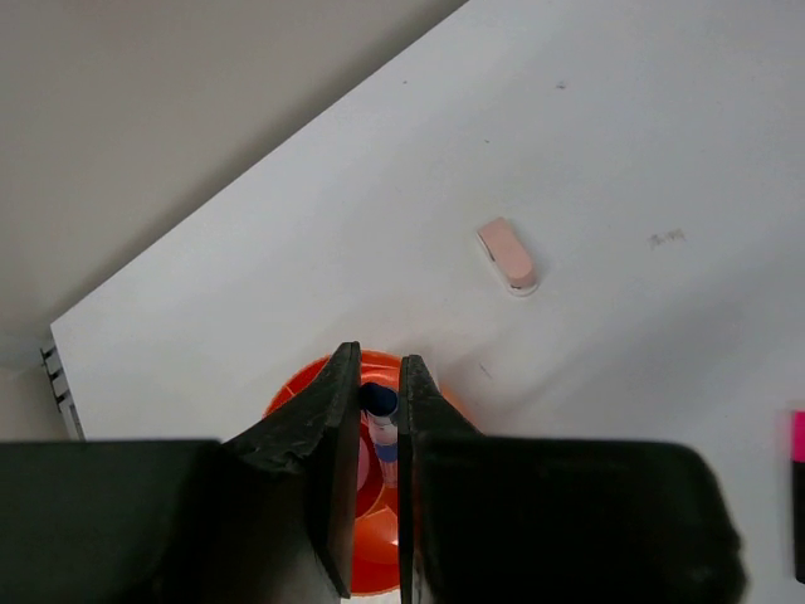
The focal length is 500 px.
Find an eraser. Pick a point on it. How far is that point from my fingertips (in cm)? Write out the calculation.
Where the fingertips would meet: pixel (382, 361), depth ≈ 14.9 cm
Eraser: pixel (510, 257), depth ≈ 37.7 cm
Ahead = object depth - fingertip depth = 37.7 - 14.9 = 22.8 cm
Right of the fingertips ≈ 8.8 cm
Down from the fingertips ≈ -5.4 cm
Total distance = √(ahead² + right² + down²) = √(22.8² + 8.8² + (-5.4)²) = 25.0 cm
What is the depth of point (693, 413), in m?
0.347
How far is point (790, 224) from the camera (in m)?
0.360
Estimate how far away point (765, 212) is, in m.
0.367
